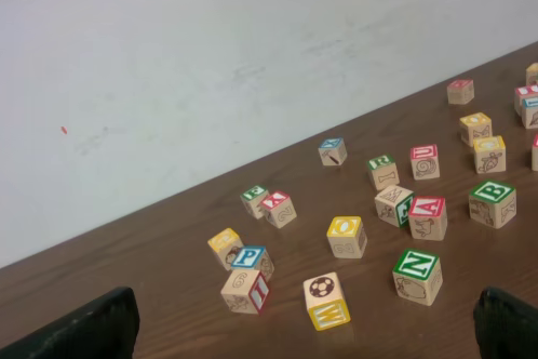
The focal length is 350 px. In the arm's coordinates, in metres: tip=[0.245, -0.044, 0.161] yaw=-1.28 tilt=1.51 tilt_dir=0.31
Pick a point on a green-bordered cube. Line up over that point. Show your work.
Green-bordered cube: pixel (416, 273)
Spot straight below the gripper: below the image
Error right in the image ≈ 0.050 m
Error up in the image ≈ 0.137 m
Image right, in the arm's axes = (cos(yaw), sin(yaw)) = (cos(-1.28), sin(-1.28)) = (0.287, -0.958)
Image up, in the arm's axes = (-sin(yaw), cos(yaw)) = (0.958, 0.287)
Move = error right · image right + error up · image up = 0.050 · (0.287, -0.958) + 0.137 · (0.958, 0.287) = (0.146, -0.009) m
Goal = tip + move = (0.245, -0.044) + (0.146, -0.009) = (0.391, -0.053) m
Length of the move = √(0.146² + (-0.009)²) = 0.146 m
Lined up before moving (within 0.02 m)? 0.146 ≥ 0.02, so no
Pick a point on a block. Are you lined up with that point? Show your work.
Block: pixel (325, 301)
Spot straight below the gripper: below the image
Error right in the image ≈ -0.023 m
Error up in the image ≈ 0.128 m
Image right, in the arm's axes = (cos(yaw), sin(yaw)) = (cos(-1.28), sin(-1.28)) = (0.287, -0.958)
Image up, in the arm's axes = (-sin(yaw), cos(yaw)) = (0.958, 0.287)
Move = error right · image right + error up · image up = -0.023 · (0.287, -0.958) + 0.128 · (0.958, 0.287) = (0.116, 0.059) m
Goal = tip + move = (0.245, -0.044) + (0.116, 0.059) = (0.361, 0.015) m
Length of the move = √(0.116² + 0.059²) = 0.130 m
Lined up (within 0.02 m)? 0.130 ≥ 0.02, so no
